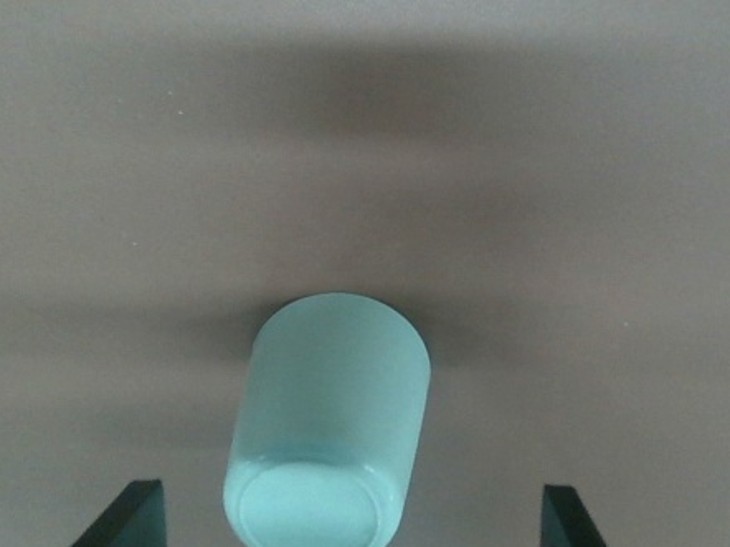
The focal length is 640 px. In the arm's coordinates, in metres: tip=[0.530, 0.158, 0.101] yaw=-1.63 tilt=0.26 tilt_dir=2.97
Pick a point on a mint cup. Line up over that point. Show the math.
Mint cup: at (327, 430)
Spot straight below the gripper: (369, 416)
Offset right in the image ≈ -0.012 m
Offset up in the image ≈ 0.001 m
Image right, in the arm's axes = (cos(yaw), sin(yaw)) = (cos(-1.63), sin(-1.63)) = (-0.059, -0.998)
Image up, in the arm's axes = (-sin(yaw), cos(yaw)) = (0.998, -0.059)
Move = offset right · image right + offset up · image up = -0.012 · (-0.059, -0.998) + 0.001 · (0.998, -0.059) = (0.002, 0.012) m
Target = tip + move = (0.530, 0.158) + (0.002, 0.012) = (0.532, 0.170) m
Distance to move = √(0.002² + 0.012²) = 0.012 m
Already lined up (within 0.02 m)? 0.012 < 0.02, so yes
